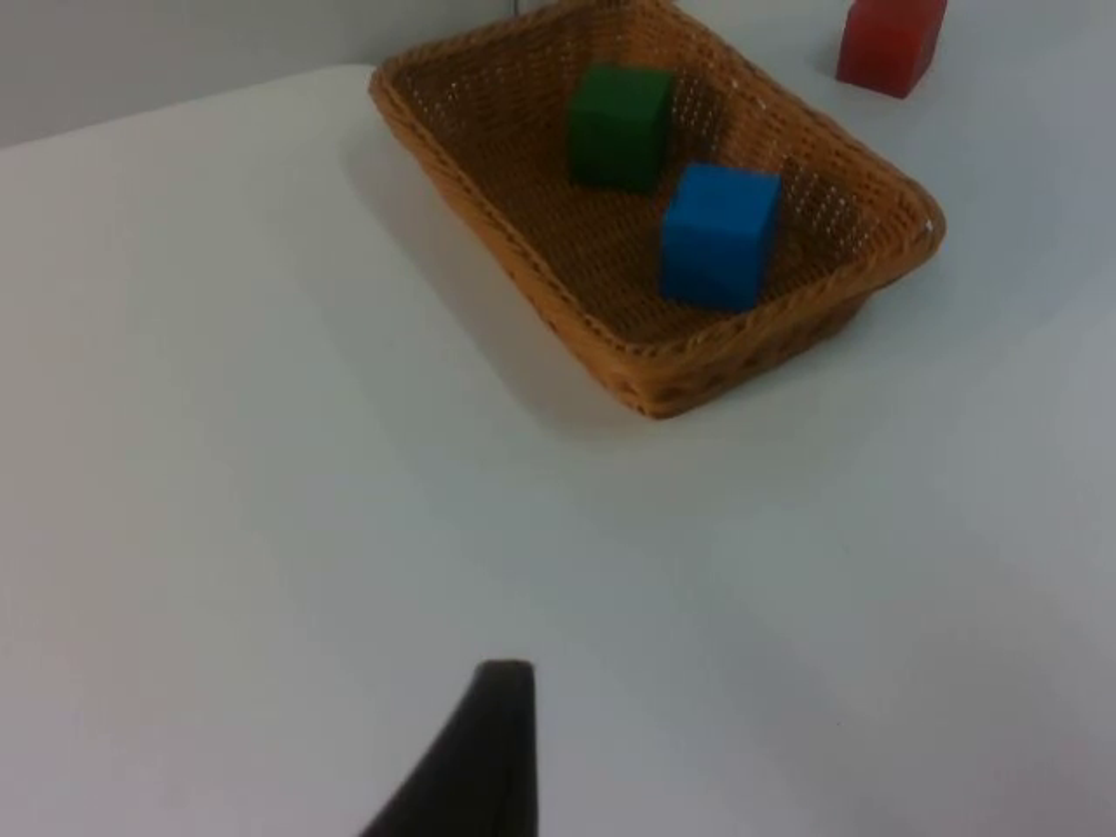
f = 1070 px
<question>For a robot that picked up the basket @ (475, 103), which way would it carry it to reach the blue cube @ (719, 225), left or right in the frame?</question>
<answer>Right</answer>
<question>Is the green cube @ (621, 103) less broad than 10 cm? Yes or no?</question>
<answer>Yes</answer>
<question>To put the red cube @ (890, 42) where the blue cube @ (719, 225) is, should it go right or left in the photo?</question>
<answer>Left</answer>
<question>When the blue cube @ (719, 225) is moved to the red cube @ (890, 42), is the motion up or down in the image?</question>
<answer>Up</answer>
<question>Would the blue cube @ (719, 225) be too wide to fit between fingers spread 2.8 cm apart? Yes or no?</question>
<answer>Yes</answer>
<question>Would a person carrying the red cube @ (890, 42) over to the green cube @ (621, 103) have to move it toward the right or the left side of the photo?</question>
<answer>Left</answer>
